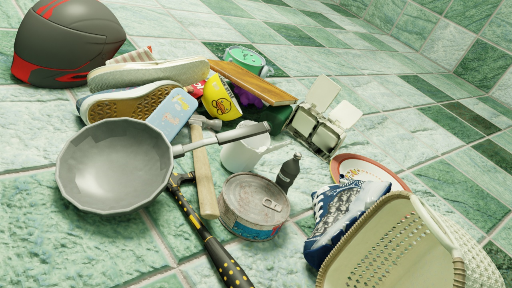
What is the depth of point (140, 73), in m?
0.78
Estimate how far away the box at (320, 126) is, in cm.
90.7
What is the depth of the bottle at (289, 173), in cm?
71.9
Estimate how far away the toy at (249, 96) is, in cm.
101.2
